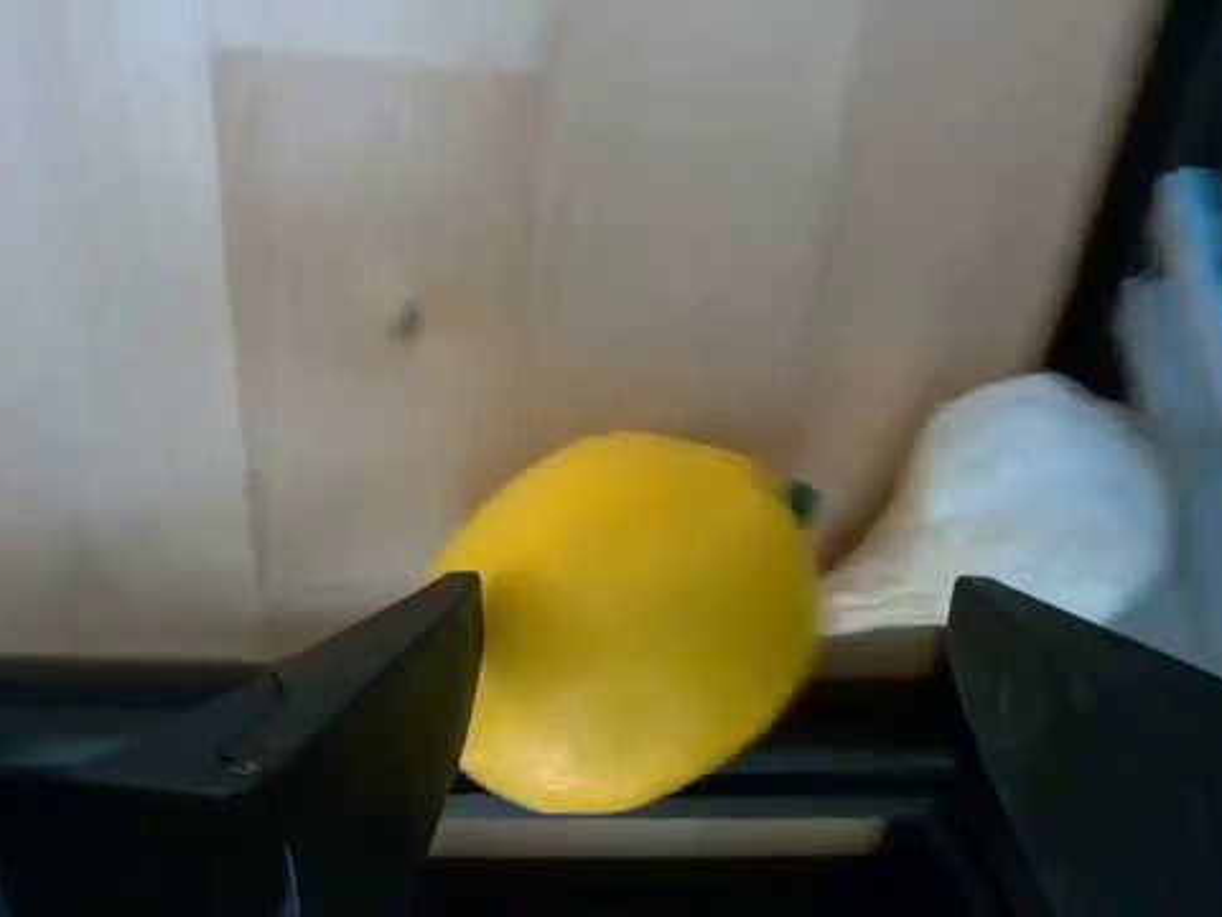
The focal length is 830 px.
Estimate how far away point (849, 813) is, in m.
0.178
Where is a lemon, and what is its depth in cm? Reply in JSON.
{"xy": [635, 548], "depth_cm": 11.9}
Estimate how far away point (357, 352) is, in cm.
13.9
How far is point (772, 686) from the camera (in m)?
0.127
